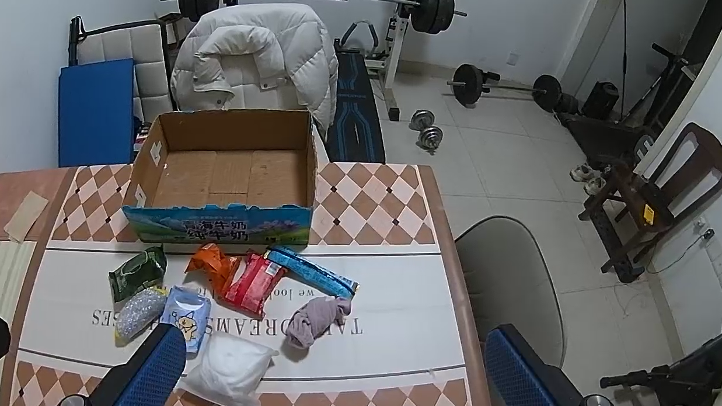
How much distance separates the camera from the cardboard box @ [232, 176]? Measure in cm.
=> about 73.4 centimeters
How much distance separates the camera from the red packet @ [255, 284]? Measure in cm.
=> about 58.5 centimeters
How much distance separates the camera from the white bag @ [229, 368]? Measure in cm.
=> about 47.3 centimeters
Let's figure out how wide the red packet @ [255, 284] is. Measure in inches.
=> about 2.7 inches
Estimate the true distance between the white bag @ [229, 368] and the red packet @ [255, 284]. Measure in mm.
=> about 156 millimeters
